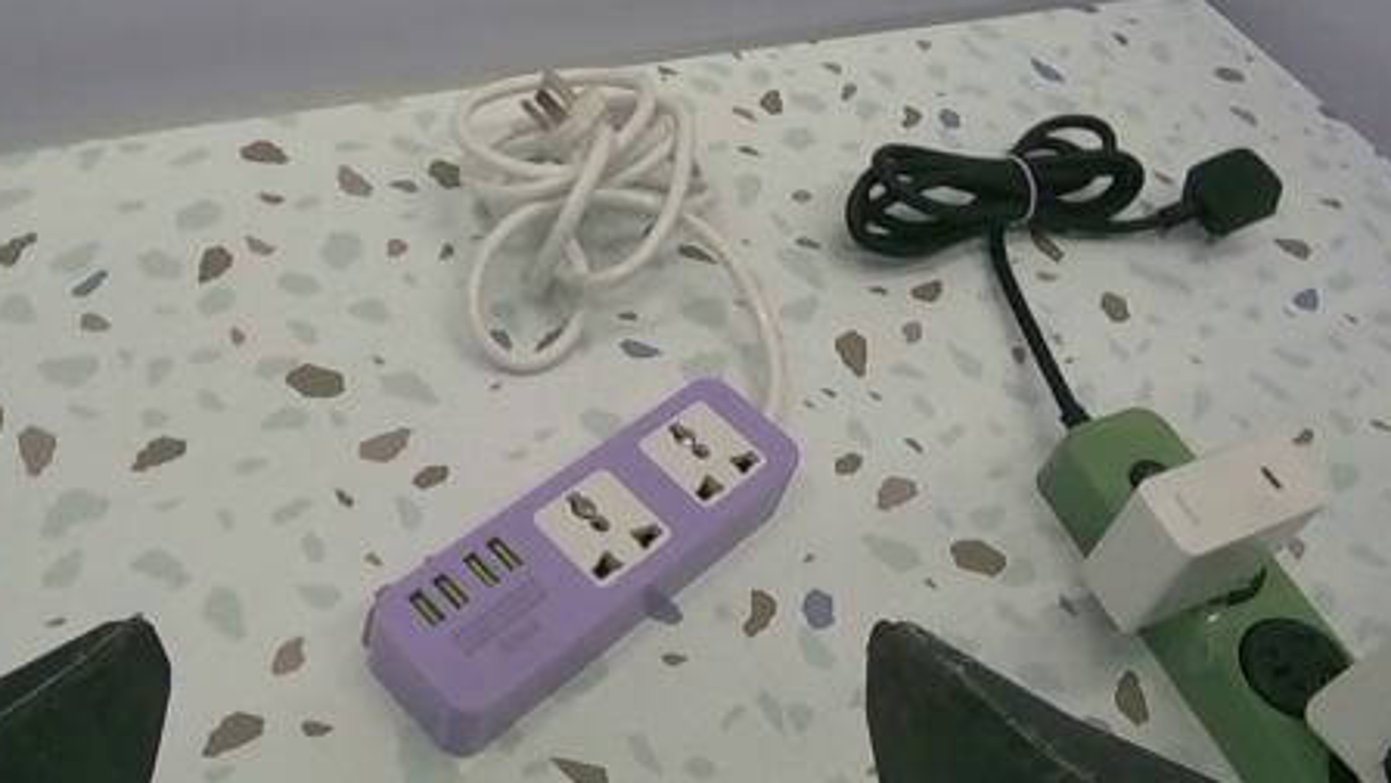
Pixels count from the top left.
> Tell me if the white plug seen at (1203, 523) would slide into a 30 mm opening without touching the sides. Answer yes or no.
No.
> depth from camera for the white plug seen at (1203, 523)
361 mm or so.
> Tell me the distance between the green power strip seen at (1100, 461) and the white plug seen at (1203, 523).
~86 mm
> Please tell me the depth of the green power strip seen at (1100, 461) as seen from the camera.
Depth: 445 mm.
